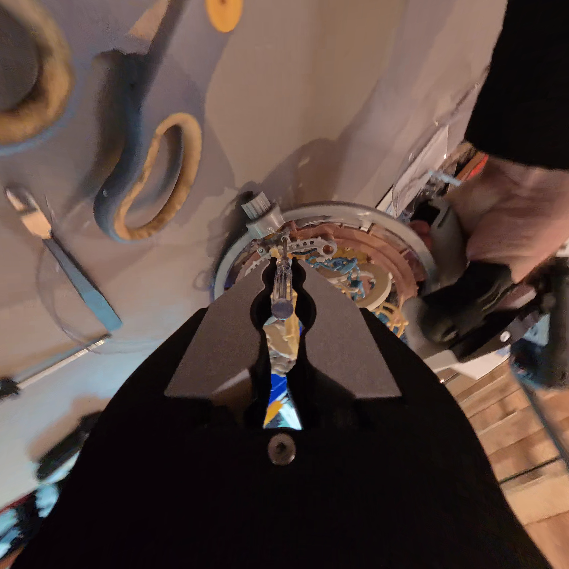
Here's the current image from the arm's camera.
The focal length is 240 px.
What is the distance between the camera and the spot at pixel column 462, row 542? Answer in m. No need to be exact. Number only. 0.04
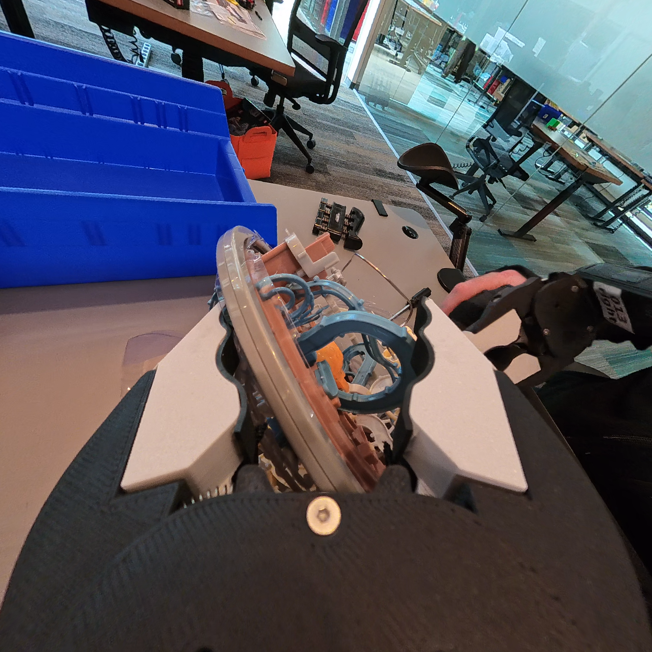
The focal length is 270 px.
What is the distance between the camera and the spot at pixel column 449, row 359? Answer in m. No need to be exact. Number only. 0.09
